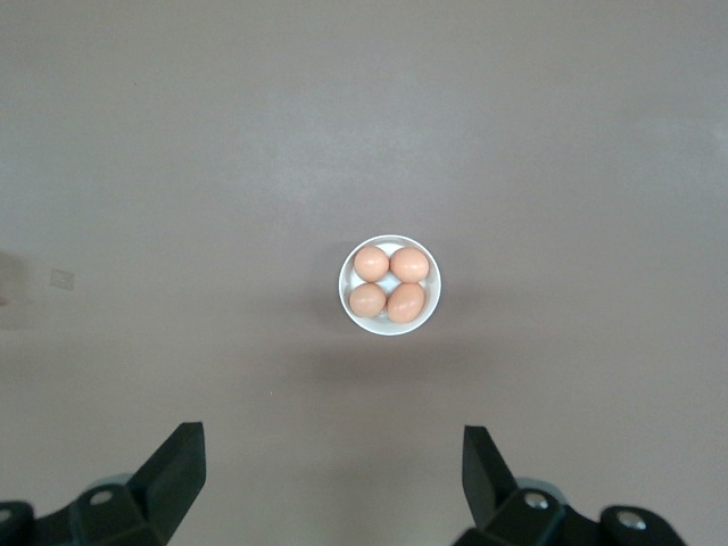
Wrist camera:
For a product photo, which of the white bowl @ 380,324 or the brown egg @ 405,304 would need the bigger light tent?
The white bowl
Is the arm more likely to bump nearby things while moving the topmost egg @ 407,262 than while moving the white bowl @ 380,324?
No
